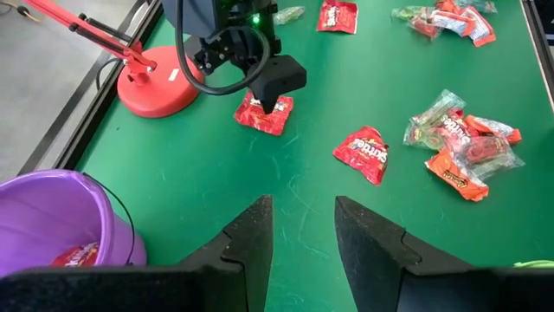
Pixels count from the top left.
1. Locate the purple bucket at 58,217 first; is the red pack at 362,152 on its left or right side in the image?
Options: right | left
right
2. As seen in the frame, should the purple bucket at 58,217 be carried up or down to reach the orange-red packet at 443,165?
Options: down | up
up
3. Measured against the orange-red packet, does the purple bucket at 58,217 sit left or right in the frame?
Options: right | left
left
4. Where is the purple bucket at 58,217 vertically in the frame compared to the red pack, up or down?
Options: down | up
down
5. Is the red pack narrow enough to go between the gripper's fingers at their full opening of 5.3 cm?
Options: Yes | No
No
